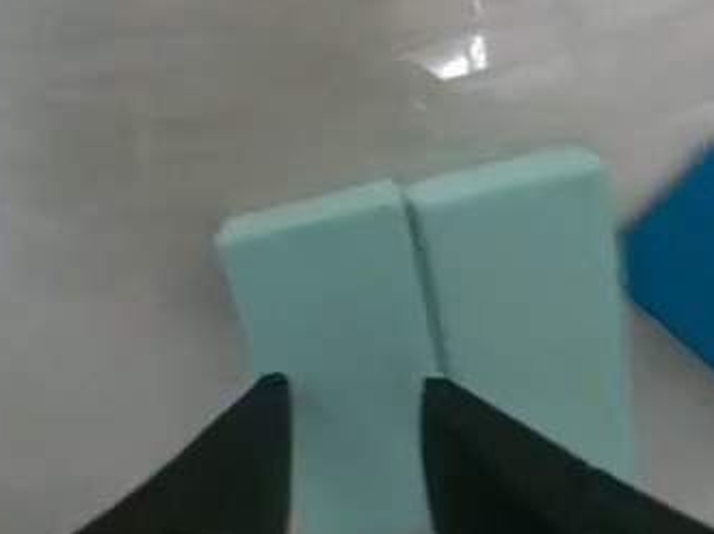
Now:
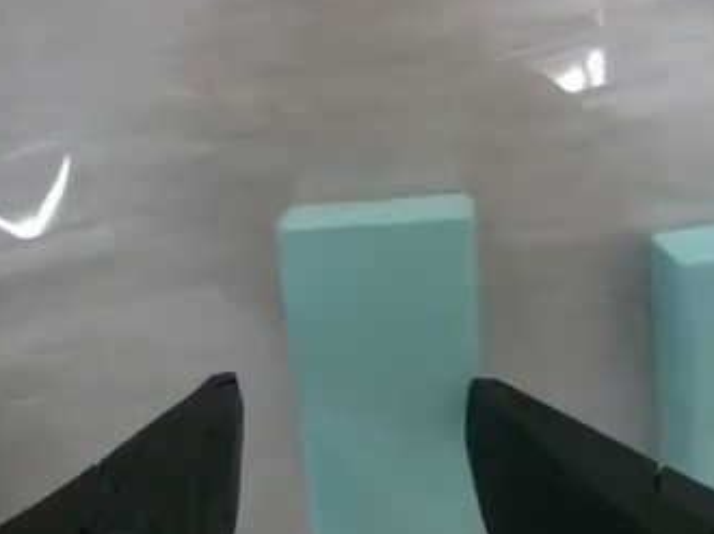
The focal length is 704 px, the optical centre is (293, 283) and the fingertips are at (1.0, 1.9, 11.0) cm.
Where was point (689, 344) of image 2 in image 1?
[442, 281]
